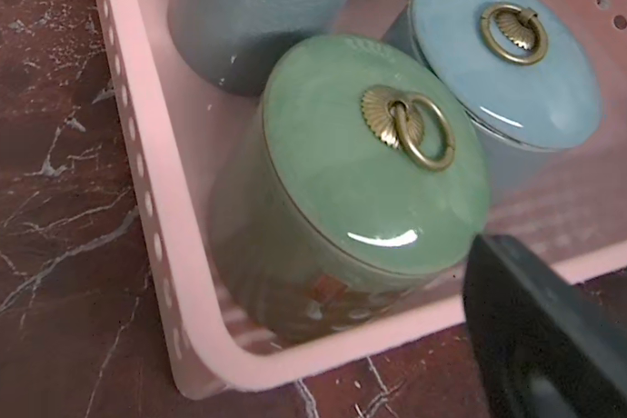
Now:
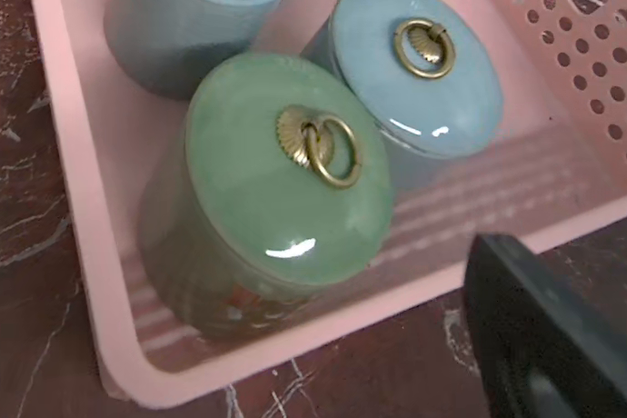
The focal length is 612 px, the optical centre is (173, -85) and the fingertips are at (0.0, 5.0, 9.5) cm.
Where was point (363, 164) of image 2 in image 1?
[456, 148]
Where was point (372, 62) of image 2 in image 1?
[458, 46]
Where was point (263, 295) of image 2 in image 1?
[351, 286]
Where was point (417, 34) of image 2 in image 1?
[506, 18]
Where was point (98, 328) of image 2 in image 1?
[179, 312]
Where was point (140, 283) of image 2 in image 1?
[214, 277]
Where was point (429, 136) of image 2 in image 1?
[524, 127]
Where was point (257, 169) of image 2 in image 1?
[342, 152]
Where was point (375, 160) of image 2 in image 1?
[468, 147]
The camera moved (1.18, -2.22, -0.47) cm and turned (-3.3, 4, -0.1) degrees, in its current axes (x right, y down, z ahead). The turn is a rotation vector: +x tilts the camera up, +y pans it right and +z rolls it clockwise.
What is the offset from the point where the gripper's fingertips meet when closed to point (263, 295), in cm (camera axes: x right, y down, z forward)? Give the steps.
Match in image 1: (351, 286)
Lens distortion: small
With the camera's turn undone = (351, 286) rotated by (3.3, -4, 0.1) degrees = (300, 234)
Disparity in y = 234 - 295 = -61 px
Pixels from centre = 234 - (-85) = 319 px
Depth = (focal length * move down - pixels from centre * move ahead) / disparity = (612 * (-2.22) - 319 * (-0.47)) / (-61) = (-1358.64 - (-149.93)) / (-61) = -1208.71 / (-61) = 19.8 cm
Right of the camera: about 2.9 cm
Down from the camera: about 11.5 cm
Offset = (right, down, depth) - fingertips = (2.9, 11.5, 19.8) - (0.0, 5.0, 9.5) = (2.9, 6.5, 10.3) cm
Would closing now pinch that exact spot? no
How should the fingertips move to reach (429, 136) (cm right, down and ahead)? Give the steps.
Match in image 1: (524, 127)
Lens distortion: small
With the camera's turn undone = (524, 127) rotated by (3.3, -4, 0.1) degrees = (463, 82)
Disparity in y = 82 - 136 = -54 px
Pixels from centre = 82 - (-85) = 167 px
Depth = (focal length * move down - pixels from centre * move ahead) / disparity = (612 * (-2.22) - 167 * (-0.47)) / (-54) = (-1358.64 - (-78.49)) / (-54) = -1280.15 / (-54) = 23.7 cm
Right of the camera: about 9.9 cm
Down from the camera: about 8.0 cm
Offset = (right, down, depth) - fingertips = (9.9, 8.0, 23.7) - (0.0, 5.0, 9.5) = (9.9, 3.0, 14.2) cm
Would closing now pinch that exact spot? no
